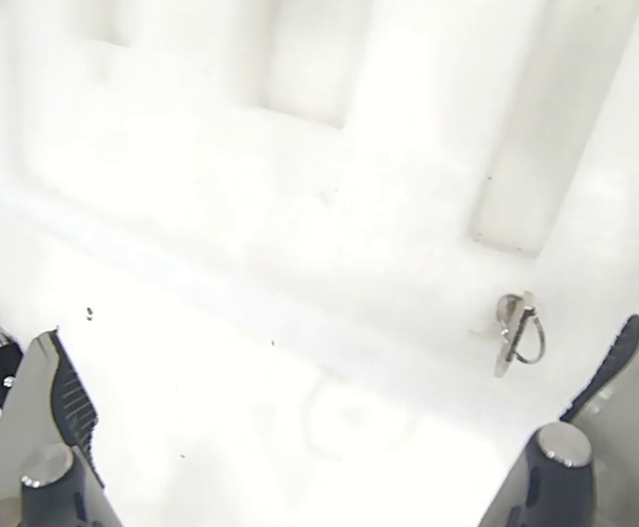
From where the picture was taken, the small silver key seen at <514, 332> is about 15 centimeters away.
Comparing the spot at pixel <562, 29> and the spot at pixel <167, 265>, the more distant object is the spot at pixel <167, 265>.
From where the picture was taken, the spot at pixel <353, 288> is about 17 centimeters away.
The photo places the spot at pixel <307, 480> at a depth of 25 centimeters.
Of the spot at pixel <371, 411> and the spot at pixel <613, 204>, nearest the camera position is the spot at pixel <613, 204>.
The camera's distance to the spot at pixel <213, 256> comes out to 20 centimeters.
